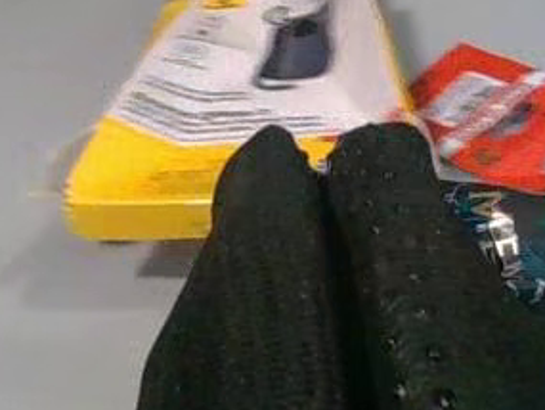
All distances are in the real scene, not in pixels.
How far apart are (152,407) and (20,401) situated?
181mm

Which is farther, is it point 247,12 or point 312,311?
point 247,12

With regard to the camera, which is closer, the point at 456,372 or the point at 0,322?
the point at 456,372

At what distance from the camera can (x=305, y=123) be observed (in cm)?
26.0

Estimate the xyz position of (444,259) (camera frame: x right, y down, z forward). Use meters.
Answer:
(0.015, 0.005, 0.072)

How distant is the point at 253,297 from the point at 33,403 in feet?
0.602

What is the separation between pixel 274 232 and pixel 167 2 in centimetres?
32.3

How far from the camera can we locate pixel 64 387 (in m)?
0.233

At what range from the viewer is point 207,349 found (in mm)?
66

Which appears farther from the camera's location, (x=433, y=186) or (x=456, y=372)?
(x=433, y=186)

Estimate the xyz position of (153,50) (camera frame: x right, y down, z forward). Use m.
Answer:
(-0.050, -0.065, 0.326)

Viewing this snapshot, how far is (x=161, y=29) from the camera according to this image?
1.139 ft

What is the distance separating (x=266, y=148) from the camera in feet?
0.300

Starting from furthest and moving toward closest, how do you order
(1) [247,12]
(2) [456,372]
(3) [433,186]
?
(1) [247,12] > (3) [433,186] > (2) [456,372]

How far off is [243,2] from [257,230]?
0.967 ft

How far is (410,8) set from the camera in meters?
0.364

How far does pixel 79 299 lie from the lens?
26.0 cm

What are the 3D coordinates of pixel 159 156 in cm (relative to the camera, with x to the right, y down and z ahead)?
(-3.7, -1.6, 25.5)

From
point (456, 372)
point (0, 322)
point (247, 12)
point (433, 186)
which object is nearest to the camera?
point (456, 372)

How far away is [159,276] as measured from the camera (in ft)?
0.857

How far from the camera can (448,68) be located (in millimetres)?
310

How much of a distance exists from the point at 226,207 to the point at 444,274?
0.025 metres

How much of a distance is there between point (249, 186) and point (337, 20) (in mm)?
228
